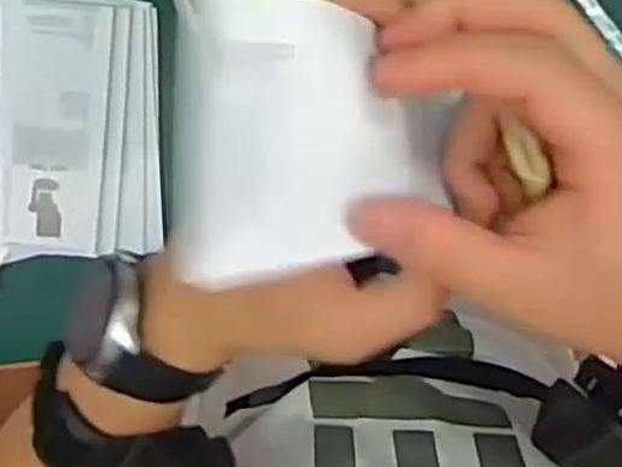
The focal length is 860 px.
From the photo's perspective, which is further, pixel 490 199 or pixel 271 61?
pixel 490 199

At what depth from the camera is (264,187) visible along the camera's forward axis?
0.757ft

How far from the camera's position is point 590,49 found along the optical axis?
26.4 cm

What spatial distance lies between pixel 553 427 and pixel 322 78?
0.17 m

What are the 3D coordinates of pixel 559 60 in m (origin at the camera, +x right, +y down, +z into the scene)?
(0.070, -0.049, 0.248)

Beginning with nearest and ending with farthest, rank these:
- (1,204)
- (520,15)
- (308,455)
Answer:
1. (520,15)
2. (308,455)
3. (1,204)

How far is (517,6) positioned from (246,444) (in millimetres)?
245

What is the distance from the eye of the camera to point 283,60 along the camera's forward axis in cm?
23.2

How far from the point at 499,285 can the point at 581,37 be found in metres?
0.08

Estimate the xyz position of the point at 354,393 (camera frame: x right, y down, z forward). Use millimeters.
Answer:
(21, 79, 429)

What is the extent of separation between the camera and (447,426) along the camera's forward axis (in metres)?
0.40

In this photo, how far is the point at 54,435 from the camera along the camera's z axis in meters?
0.36

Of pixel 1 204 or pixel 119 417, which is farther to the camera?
pixel 1 204

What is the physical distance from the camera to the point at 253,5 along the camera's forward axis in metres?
0.23

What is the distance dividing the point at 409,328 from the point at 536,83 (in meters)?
0.10

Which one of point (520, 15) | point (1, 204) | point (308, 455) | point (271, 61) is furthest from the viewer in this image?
point (1, 204)

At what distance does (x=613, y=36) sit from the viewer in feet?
2.15

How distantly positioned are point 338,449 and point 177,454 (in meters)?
0.08

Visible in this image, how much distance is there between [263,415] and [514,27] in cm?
24.1

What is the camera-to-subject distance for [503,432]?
39.4 cm

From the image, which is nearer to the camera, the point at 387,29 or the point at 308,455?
the point at 387,29

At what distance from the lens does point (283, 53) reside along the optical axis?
23.1cm

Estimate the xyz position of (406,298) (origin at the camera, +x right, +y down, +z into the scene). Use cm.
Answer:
(3.4, 2.3, 30.6)
